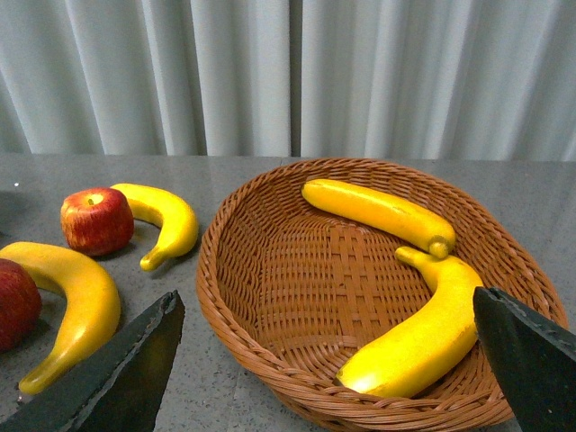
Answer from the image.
Q1. What's the approach distance from the fingertips to the basket at (x=301, y=283)? Tell me briefly.
A1. Approximately 17.7 cm.

Q2. Which way is the bent banana at (x=412, y=355), left or right of the gripper jaws? Tell me briefly.
A2. My answer: right.

Q3. side-to-side offset of the glossy yellow banana at (x=391, y=213) from fingertips
Tell me briefly.
A3. Just about 9.8 cm to the right.

Q4. Along the direction of approach, how far does the bent banana at (x=412, y=355) lie ahead of the tips? Tell me briefly.
A4. Approximately 7.1 cm.

Q5. How far ahead of the fingertips is the glossy yellow banana at (x=391, y=213), measured along the gripper's pointing direction? Tell me briefly.
A5. 25.0 cm along the approach axis.

